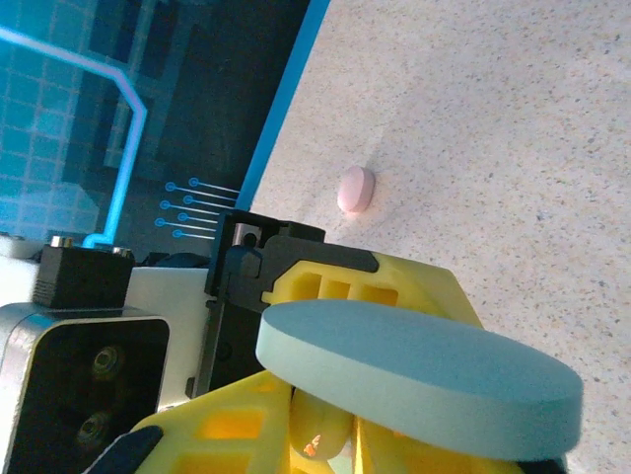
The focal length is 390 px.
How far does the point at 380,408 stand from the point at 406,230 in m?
0.410

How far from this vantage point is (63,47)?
1.733ft

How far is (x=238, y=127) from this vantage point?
0.718 meters

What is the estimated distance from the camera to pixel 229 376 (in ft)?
0.471

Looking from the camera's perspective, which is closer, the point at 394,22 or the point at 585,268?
the point at 585,268

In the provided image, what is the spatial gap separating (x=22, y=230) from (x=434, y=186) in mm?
629

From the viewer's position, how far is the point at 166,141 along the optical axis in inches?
26.05

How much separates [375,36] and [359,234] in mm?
274

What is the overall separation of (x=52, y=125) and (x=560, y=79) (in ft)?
2.130

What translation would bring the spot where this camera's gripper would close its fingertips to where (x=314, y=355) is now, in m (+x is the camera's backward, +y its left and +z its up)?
(0.034, 0.002, 0.017)

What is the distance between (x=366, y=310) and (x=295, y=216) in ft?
1.771

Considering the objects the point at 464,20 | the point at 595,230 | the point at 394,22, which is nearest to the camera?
the point at 595,230

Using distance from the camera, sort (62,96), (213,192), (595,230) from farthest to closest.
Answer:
1. (213,192)
2. (62,96)
3. (595,230)

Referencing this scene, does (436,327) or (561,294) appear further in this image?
(561,294)

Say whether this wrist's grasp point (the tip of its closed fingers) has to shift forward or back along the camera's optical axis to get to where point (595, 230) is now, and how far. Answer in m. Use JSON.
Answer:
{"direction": "forward", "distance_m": 0.215}

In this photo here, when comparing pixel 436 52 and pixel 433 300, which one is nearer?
pixel 433 300

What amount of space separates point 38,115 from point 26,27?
0.112m

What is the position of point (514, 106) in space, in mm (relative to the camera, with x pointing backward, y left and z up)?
(-370, -190, 130)

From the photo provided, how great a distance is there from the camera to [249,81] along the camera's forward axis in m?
0.689

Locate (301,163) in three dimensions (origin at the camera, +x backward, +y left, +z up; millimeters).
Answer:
(-620, 25, 124)

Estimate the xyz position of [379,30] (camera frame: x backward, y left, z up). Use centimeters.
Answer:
(-52.2, -8.5, 28.7)

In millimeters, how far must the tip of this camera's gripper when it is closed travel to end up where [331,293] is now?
23

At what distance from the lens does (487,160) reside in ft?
1.263

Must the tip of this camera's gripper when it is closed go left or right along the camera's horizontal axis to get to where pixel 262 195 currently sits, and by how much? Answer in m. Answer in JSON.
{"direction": "left", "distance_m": 0.099}

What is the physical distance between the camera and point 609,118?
1.015 ft

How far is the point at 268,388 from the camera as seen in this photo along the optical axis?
0.253 ft

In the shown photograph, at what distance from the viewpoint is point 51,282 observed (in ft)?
0.348
